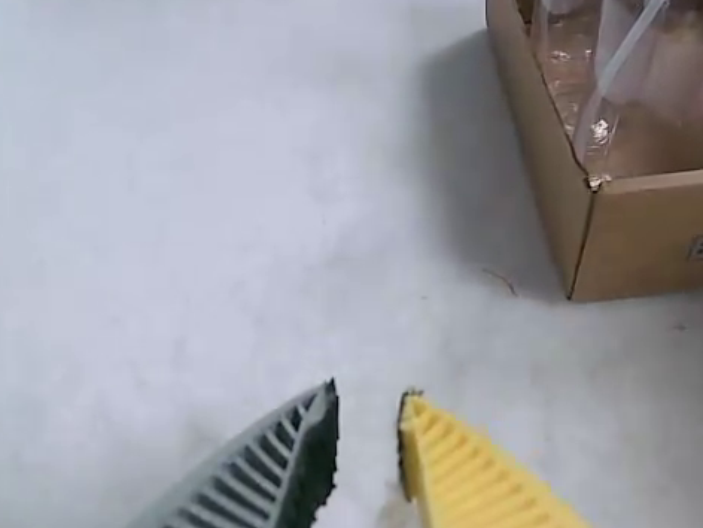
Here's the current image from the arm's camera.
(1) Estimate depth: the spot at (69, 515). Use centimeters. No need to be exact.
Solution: 18
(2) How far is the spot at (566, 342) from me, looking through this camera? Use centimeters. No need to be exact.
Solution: 19
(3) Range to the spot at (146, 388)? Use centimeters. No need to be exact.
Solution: 20
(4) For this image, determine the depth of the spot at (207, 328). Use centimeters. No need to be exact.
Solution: 21
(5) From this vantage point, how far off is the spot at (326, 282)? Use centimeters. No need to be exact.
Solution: 22
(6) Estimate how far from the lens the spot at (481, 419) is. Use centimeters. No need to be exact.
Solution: 18
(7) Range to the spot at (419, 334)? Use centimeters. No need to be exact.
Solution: 20
